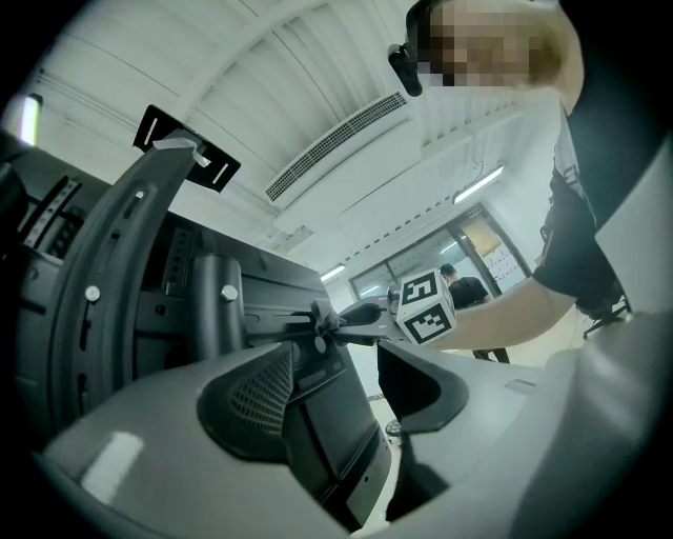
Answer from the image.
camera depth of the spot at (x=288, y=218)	1528 mm
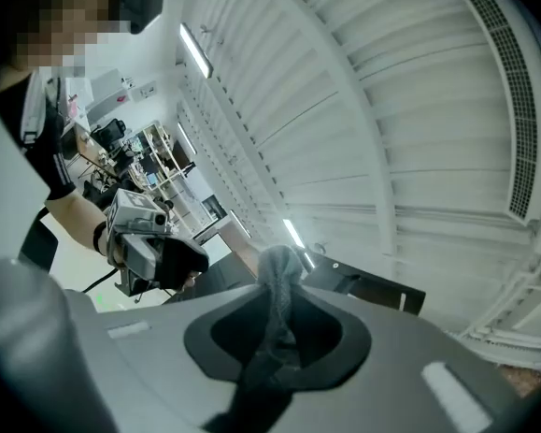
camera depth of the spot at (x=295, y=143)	1499 mm
